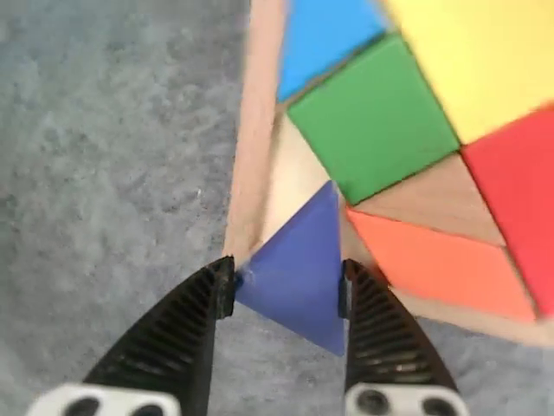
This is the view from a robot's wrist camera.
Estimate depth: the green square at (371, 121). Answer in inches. 4.3 inches
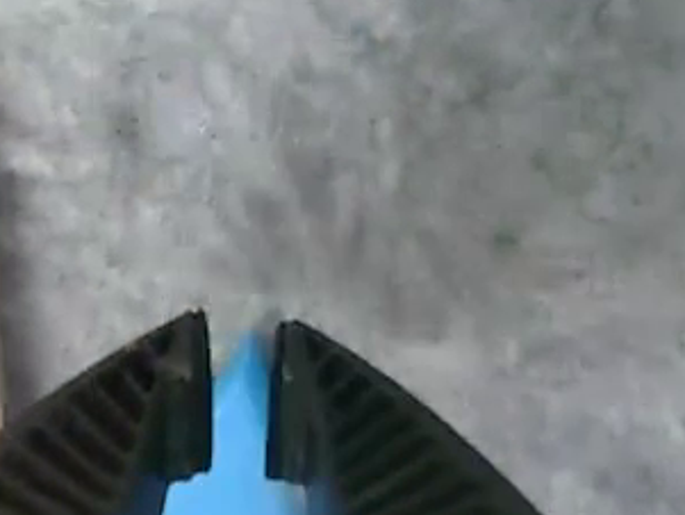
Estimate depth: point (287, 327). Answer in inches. 4.9 inches
